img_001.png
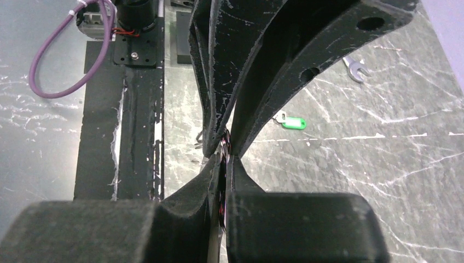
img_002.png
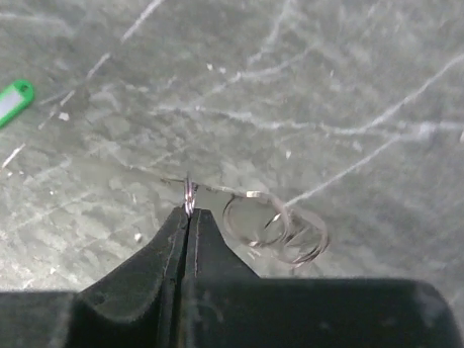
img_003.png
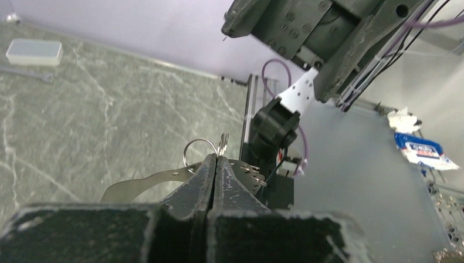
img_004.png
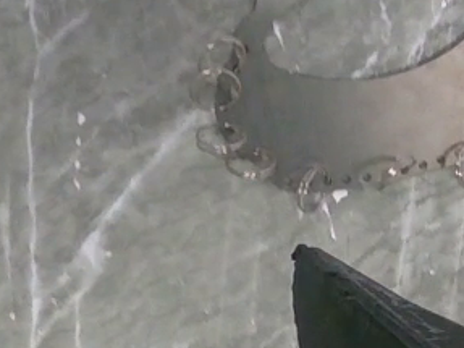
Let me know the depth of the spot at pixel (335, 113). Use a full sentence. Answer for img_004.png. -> The image puts the spot at pixel (335, 113) at a depth of 13.6 inches.
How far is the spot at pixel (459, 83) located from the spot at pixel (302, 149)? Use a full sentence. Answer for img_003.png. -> distance from the spot at pixel (459, 83) to the spot at pixel (302, 149) is roughly 29.6 inches
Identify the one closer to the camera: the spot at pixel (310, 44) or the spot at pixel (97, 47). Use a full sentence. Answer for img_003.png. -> Comparing how far the spot at pixel (310, 44) and the spot at pixel (97, 47) are from the camera, the nearer is the spot at pixel (310, 44).
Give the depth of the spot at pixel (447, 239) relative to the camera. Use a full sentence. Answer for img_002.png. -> As far as I can tell, the spot at pixel (447, 239) is 13.4 inches from the camera.
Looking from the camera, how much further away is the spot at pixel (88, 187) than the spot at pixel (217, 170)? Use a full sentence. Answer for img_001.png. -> The spot at pixel (88, 187) is farther from the camera than the spot at pixel (217, 170) by 8.5 inches.
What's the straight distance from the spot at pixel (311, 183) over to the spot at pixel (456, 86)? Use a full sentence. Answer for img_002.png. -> Taking depth into account, the spot at pixel (311, 183) and the spot at pixel (456, 86) are 5.6 inches apart.
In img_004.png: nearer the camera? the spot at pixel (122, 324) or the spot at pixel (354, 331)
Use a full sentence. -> Of the spot at pixel (122, 324) and the spot at pixel (354, 331), the shallower in depth is the spot at pixel (354, 331).
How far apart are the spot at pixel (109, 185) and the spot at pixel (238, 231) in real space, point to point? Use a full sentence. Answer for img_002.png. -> A string stretched from the spot at pixel (109, 185) to the spot at pixel (238, 231) would measure 4.1 inches.
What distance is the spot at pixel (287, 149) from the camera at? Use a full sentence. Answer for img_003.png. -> The spot at pixel (287, 149) is at a depth of 20.3 inches.
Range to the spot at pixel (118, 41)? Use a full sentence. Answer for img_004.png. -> Seen from the camera, the spot at pixel (118, 41) lies at a depth of 12.5 inches.
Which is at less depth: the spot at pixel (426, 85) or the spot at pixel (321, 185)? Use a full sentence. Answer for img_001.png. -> Out of the spot at pixel (426, 85) and the spot at pixel (321, 185), closest to the camera is the spot at pixel (321, 185).
